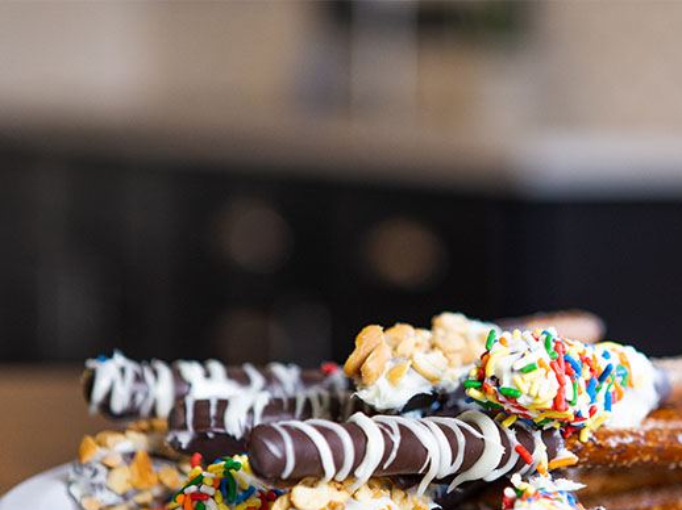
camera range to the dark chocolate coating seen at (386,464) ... 495 millimetres.
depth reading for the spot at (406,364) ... 539 millimetres.
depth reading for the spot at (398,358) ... 546 millimetres.
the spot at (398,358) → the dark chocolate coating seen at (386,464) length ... 60 millimetres.
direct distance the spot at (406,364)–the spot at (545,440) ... 49 millimetres.
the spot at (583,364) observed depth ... 521 millimetres.
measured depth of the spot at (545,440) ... 522 millimetres.
